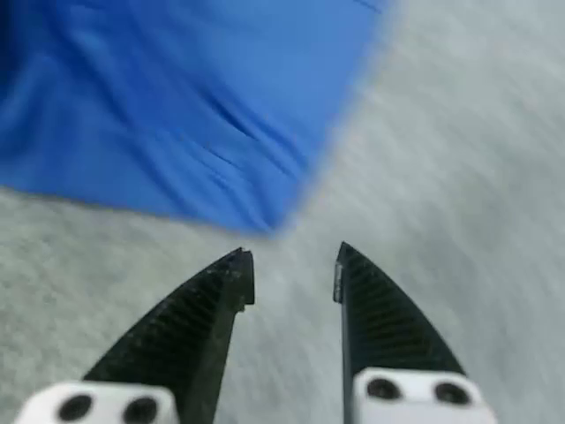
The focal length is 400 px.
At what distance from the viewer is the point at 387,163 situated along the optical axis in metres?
0.188

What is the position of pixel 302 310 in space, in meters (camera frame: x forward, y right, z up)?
(0.203, 0.013, -0.052)

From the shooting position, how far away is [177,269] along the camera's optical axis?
0.191m

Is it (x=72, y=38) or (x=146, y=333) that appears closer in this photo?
(x=146, y=333)

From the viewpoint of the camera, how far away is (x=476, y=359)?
0.728 ft

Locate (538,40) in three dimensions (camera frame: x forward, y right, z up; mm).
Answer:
(181, 118, 75)

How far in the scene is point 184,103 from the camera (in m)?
0.172

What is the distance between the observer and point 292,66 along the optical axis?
0.172 m

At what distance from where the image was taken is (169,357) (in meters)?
0.088

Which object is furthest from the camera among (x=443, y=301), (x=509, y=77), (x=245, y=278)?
(x=443, y=301)

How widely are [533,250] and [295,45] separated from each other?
0.520 ft

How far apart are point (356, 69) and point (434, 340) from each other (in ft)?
0.407

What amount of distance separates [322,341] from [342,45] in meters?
0.144

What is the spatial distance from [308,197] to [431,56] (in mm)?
82

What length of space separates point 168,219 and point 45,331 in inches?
3.21

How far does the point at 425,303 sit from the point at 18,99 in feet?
0.693

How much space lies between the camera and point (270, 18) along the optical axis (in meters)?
0.167

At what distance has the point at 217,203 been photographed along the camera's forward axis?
0.606ft

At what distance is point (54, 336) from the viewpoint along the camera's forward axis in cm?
19.4

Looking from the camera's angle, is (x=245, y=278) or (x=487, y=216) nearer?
(x=245, y=278)

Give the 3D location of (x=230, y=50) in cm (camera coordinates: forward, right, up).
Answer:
(16.8, -1.9, 6.6)

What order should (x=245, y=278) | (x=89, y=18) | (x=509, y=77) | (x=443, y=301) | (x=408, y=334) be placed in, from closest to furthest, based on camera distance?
(x=408, y=334)
(x=245, y=278)
(x=89, y=18)
(x=509, y=77)
(x=443, y=301)
